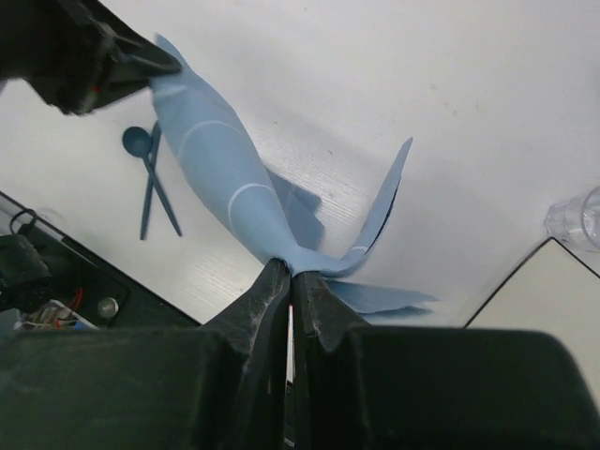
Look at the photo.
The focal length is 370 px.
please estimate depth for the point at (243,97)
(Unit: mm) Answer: about 540 millimetres
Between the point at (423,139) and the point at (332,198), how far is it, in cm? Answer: about 15.0 centimetres
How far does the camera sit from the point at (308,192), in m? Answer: about 0.519 metres
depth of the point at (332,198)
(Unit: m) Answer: about 0.515 metres
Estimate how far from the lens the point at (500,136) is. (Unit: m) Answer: about 0.500 metres
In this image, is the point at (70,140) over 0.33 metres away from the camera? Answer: yes
